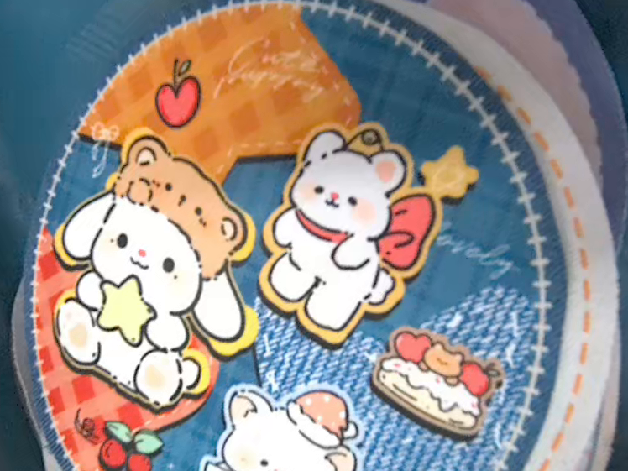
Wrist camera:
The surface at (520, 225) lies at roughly 15.8 centimetres from the camera.
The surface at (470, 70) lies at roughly 16.5 centimetres from the camera.
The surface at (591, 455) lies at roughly 16.4 centimetres from the camera.
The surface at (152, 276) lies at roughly 18.5 centimetres from the camera.
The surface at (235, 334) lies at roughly 17.6 centimetres from the camera.
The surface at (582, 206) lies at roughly 15.9 centimetres from the camera.
